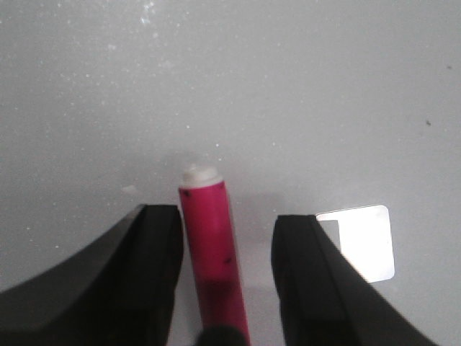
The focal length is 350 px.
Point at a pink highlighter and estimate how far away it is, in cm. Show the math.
Location: (209, 252)
Edge pixels: (192, 260), (236, 252)
Span in the image = √((236 − 192)² + (260 − 252)²) = 45 px
Physical span ≈ 1.4 cm
Distance from the camera = focal length × physical span ÷ span in the image = 350 × 1.4 ÷ 45 = 10.9 cm
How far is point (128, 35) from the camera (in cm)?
12.0
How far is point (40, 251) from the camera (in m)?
0.121
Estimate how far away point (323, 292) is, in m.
0.079
